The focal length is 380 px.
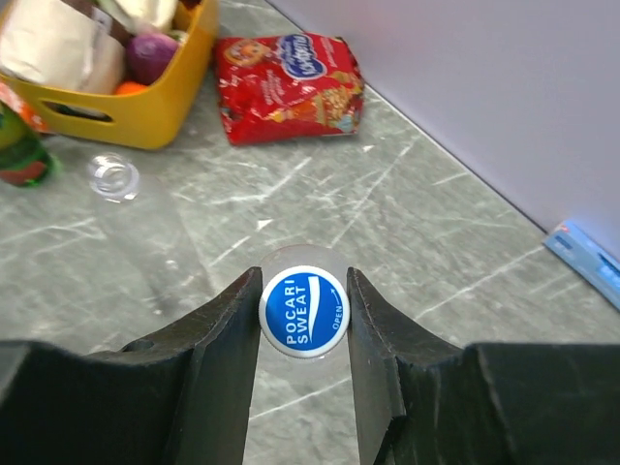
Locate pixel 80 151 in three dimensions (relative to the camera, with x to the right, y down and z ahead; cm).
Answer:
(-31.9, -10.6, 50.8)

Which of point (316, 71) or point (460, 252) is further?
point (316, 71)

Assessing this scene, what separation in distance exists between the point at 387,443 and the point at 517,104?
1.608ft

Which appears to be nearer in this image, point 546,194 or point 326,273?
point 326,273

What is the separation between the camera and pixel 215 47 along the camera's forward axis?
57.6 centimetres

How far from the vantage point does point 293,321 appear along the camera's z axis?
0.392ft

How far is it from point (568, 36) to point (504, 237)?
0.251 m

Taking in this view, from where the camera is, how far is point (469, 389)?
33mm

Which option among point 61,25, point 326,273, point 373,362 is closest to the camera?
point 373,362

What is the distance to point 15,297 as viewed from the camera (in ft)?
1.372

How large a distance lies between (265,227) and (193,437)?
0.423 meters

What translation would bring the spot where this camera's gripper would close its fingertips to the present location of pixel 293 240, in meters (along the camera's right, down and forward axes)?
(-0.025, -0.005, 0.336)

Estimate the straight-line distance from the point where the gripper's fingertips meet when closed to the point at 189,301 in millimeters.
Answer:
327

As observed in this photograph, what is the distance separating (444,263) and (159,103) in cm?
40.3

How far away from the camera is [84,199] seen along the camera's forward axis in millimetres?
479

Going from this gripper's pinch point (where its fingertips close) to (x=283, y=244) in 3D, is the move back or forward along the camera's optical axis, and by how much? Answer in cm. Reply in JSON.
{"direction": "forward", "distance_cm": 33.2}

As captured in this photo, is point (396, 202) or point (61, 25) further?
point (396, 202)

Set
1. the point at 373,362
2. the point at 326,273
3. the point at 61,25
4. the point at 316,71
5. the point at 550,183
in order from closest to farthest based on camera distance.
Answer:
the point at 373,362 < the point at 326,273 < the point at 61,25 < the point at 550,183 < the point at 316,71

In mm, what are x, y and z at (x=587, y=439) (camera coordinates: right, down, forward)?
(21, 16, 29)

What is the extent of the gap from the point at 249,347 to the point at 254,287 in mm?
20

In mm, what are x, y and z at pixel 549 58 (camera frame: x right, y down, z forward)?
(246, -182, 398)

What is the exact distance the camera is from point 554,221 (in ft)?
1.704

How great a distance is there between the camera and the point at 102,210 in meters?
0.291

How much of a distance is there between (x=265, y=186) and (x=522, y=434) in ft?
1.641

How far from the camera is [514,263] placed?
0.506m

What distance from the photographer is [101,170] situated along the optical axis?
275 millimetres

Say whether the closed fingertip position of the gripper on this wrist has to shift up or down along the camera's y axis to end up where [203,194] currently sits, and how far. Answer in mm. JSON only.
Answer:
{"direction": "up", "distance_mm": 66}
